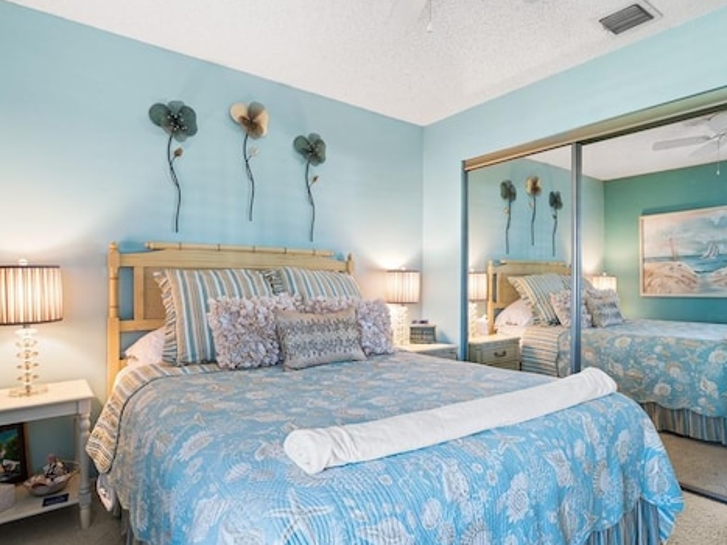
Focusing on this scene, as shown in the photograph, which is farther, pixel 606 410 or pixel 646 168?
pixel 646 168

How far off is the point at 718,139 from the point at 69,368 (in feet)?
12.1

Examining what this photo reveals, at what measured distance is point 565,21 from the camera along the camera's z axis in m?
2.46

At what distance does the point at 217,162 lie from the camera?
3.13m

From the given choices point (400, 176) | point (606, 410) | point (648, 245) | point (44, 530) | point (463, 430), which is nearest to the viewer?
point (463, 430)

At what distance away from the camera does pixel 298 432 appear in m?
1.18

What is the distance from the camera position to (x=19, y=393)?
89.2 inches

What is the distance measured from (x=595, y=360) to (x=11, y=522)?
3308 millimetres

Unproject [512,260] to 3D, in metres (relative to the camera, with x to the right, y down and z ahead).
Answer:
(1.12, -0.08, 3.40)

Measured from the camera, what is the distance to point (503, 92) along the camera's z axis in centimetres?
342

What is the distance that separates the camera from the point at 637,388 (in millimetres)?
2689

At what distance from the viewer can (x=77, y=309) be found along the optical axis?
2656 mm

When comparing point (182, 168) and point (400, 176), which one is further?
point (400, 176)

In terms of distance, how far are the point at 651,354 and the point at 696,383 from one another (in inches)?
10.7

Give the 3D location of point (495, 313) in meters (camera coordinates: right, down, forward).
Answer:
(1.02, 0.32, 3.50)

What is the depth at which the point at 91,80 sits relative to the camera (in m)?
2.73

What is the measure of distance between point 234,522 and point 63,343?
2.11 m

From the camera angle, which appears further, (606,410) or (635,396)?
(635,396)

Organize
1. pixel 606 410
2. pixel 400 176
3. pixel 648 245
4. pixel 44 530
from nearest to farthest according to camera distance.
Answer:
pixel 606 410, pixel 44 530, pixel 648 245, pixel 400 176

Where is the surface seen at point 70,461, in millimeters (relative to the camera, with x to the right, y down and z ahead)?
(-1546, 1010, 2568)

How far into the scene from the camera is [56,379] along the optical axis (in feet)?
8.44

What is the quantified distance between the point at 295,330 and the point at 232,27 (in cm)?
172

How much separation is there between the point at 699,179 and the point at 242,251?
276cm
